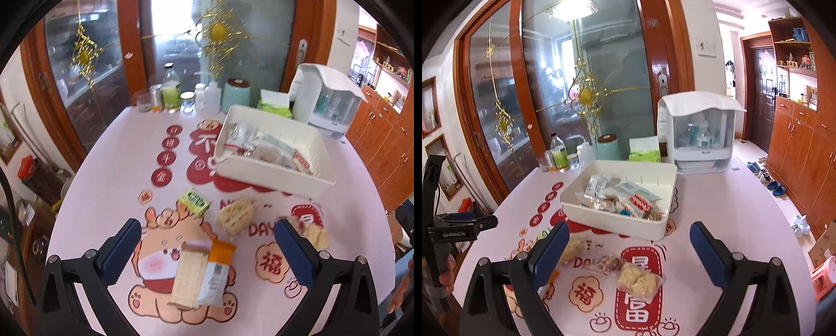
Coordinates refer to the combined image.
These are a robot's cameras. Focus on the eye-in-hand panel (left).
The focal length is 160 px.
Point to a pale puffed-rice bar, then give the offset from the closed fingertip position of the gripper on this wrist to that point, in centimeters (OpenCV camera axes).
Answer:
(235, 216), offset (5.9, 4.6, 17.2)

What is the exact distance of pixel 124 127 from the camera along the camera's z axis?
0.533 m

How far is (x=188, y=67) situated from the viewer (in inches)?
21.10

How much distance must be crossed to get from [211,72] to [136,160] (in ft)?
1.496

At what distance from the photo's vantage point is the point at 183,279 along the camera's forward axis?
235 mm

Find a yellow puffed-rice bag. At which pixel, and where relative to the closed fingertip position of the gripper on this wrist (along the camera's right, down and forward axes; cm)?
[314, 235], offset (23.3, 9.5, 13.4)

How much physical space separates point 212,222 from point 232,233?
0.054 meters

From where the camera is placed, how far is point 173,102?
561mm

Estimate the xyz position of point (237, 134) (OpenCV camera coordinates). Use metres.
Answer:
(0.090, -0.114, 0.435)

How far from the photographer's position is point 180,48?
466 millimetres

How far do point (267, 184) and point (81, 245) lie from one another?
476 millimetres

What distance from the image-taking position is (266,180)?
0.358 meters

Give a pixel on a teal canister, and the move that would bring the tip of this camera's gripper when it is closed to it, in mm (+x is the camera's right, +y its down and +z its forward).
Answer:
(237, 94), offset (112, -325, 383)

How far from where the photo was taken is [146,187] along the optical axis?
1.224 ft

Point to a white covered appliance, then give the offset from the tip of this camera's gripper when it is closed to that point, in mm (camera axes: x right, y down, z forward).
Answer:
(329, 101), offset (458, -310, 280)

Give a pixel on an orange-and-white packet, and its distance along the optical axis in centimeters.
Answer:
[217, 274], 23.4 centimeters

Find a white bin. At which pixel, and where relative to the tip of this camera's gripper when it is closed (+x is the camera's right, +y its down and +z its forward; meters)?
[274,178], offset (0.157, -0.027, 0.210)

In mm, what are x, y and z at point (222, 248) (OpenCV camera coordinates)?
(29, 132, 263)

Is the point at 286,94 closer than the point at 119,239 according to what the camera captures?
No

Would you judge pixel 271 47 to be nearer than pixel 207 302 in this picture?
No

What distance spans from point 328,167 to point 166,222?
431mm

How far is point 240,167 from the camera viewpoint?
34.6 cm

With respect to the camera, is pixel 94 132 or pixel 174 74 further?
pixel 94 132
